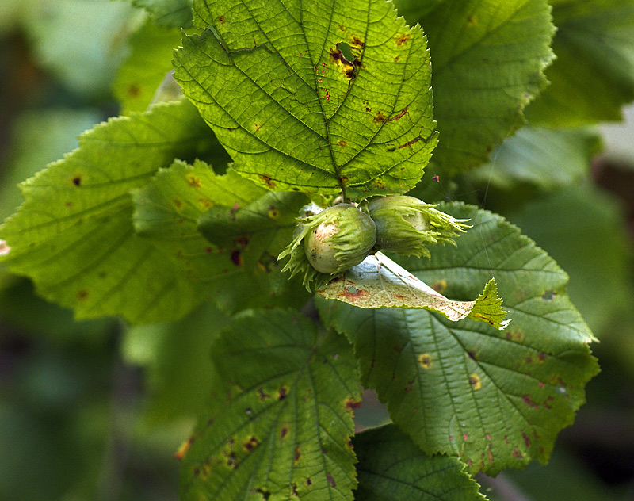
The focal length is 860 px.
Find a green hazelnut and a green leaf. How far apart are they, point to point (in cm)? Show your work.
Green hazelnut: at (410, 224), depth ≈ 22.2 cm
Green leaf: at (479, 358), depth ≈ 26.2 cm
Gap across the image ≈ 4.7 cm
Depth gap = 26.2 - 22.2 = 4.0 cm
Distance = √(gap across the image² + depth gap²) = √(4.7² + 4.0²) = 6.2 cm
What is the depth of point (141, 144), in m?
0.27
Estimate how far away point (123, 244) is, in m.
0.31
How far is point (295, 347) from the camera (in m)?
0.28
